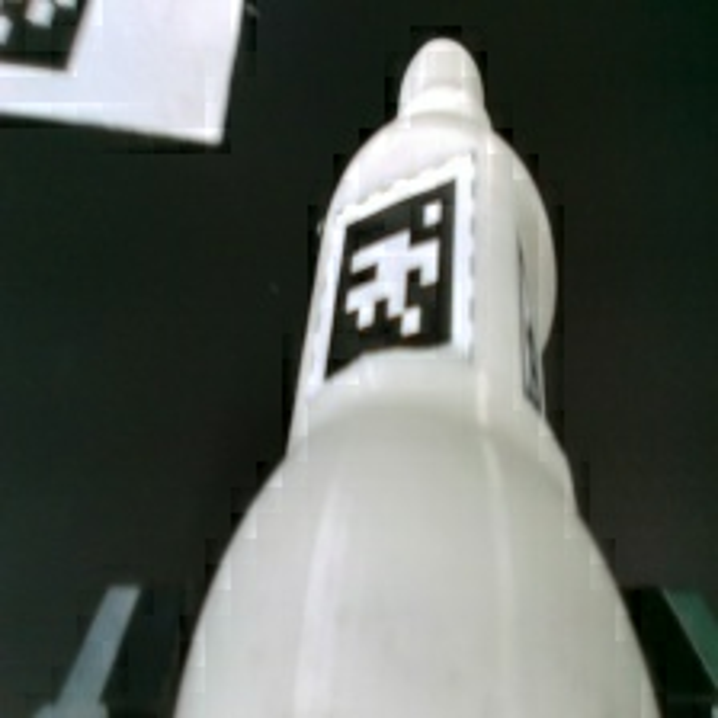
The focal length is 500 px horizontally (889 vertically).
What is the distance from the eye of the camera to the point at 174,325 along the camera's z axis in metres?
0.136

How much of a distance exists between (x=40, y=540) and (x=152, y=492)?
0.083 feet

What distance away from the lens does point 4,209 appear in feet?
0.478

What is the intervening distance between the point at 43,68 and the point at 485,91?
0.143 meters

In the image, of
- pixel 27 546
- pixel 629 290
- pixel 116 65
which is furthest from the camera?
pixel 116 65

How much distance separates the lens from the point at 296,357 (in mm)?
134

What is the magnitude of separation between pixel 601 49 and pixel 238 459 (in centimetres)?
14.1

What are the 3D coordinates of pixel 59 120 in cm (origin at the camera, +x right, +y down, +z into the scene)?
(-9.4, -4.0, 15.7)

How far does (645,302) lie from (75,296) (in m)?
0.157

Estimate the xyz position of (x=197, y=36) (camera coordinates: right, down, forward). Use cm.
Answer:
(-5.6, -5.9, 17.0)

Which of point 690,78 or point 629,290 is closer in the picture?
point 629,290

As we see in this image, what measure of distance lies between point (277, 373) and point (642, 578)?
0.093 meters

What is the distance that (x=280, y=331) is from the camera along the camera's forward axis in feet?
0.446

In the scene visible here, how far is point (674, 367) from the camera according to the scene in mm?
136

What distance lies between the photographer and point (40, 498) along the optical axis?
0.396 ft

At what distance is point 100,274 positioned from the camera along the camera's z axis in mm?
140

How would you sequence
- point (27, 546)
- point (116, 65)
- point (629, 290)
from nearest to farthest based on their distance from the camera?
1. point (27, 546)
2. point (629, 290)
3. point (116, 65)

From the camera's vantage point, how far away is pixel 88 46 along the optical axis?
167 mm

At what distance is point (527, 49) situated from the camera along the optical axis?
17.1 centimetres

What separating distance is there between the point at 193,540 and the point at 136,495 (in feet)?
0.052

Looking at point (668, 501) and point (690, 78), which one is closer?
point (668, 501)

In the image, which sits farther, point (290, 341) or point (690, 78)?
point (690, 78)

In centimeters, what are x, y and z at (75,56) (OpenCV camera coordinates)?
(-9.4, -5.4, 16.5)
